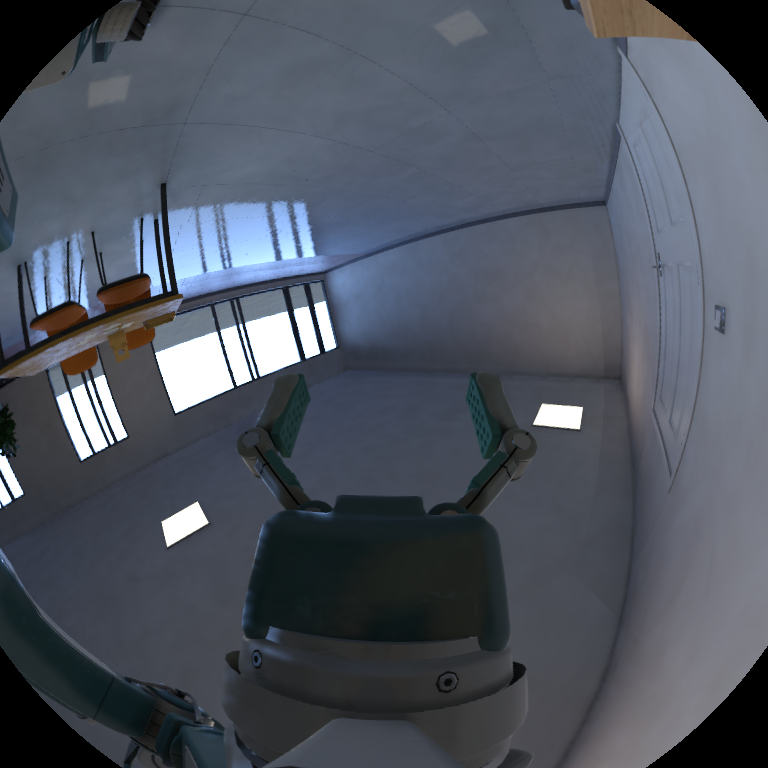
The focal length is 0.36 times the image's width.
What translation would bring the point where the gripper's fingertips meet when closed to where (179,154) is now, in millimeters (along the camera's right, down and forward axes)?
(-1021, -1144, 665)

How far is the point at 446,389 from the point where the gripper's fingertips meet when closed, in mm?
4598

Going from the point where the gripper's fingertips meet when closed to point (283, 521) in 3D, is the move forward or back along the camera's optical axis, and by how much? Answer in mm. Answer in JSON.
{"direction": "back", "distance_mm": 65}

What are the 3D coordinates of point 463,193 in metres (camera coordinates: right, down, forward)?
(0.880, -2.110, 2.519)

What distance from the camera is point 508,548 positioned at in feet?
5.018

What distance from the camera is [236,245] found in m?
2.613

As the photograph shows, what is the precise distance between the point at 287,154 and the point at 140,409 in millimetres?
4969

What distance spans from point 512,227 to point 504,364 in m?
2.324

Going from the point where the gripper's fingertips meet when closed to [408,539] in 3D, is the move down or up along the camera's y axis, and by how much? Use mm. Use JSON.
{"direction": "down", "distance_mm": 32}

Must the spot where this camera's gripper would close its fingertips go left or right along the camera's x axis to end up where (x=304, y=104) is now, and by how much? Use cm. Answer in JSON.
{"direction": "left", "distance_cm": 36.8}

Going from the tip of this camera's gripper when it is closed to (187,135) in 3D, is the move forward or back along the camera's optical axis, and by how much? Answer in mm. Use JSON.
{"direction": "forward", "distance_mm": 563}

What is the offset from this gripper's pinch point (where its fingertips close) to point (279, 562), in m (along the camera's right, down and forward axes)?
(-0.023, 0.037, -0.073)

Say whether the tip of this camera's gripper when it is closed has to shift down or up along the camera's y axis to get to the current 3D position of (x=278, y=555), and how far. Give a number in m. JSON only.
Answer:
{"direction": "down", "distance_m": 0.036}

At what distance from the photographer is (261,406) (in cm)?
569.0

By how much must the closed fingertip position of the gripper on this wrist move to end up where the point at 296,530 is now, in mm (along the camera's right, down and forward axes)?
(-20, 31, -67)

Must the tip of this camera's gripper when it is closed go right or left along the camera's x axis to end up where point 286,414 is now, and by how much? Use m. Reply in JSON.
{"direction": "left", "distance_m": 0.037}

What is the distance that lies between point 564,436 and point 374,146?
3103 millimetres

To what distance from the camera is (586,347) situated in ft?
11.487

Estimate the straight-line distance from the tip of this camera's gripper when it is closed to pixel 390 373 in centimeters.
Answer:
614.4

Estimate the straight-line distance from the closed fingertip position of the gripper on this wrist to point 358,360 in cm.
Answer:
696.9
